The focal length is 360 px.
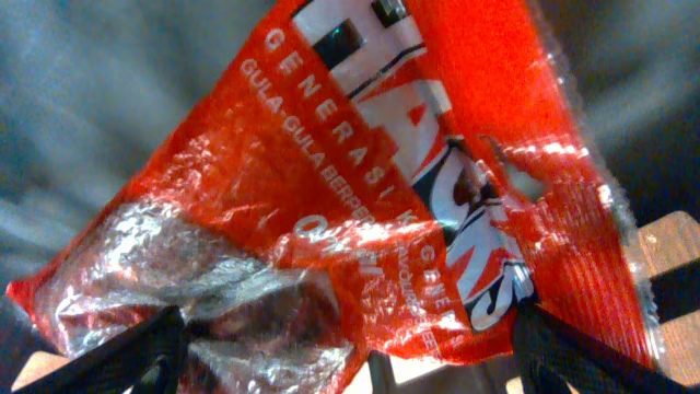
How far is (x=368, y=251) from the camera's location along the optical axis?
83 mm

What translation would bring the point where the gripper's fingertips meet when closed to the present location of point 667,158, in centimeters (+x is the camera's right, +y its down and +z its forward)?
(9.2, -4.5, 0.6)

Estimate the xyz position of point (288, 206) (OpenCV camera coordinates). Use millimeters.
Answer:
(-14, 2, 80)

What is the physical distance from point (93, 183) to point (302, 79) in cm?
7.0

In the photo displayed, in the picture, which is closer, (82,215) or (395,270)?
(395,270)

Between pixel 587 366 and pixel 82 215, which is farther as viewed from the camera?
pixel 82 215

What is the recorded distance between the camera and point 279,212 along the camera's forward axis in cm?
8.1

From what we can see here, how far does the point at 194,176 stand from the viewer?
0.08 metres

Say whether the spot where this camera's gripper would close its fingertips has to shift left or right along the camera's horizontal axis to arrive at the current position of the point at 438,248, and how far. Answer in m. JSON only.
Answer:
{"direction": "right", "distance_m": 0.021}

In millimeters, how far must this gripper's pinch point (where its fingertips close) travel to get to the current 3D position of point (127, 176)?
72

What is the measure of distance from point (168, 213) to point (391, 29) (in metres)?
0.06

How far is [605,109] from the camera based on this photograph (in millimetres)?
91

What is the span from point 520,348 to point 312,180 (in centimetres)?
6.9

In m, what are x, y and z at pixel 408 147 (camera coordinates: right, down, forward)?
(0.012, -0.011, 0.074)

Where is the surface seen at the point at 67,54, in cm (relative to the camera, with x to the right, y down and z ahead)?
(-6.0, -3.0, 7.4)

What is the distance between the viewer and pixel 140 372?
0.248 ft

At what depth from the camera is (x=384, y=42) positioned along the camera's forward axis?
67 mm

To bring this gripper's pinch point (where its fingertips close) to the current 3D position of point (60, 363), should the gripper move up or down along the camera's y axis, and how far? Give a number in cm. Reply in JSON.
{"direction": "down", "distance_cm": 2.3}

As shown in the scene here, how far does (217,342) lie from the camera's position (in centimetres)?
9.3

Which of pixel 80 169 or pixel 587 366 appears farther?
pixel 80 169

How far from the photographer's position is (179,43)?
0.244 ft

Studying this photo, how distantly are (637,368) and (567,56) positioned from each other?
6.6 cm

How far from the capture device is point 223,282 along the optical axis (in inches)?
3.45

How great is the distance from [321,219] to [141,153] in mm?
51
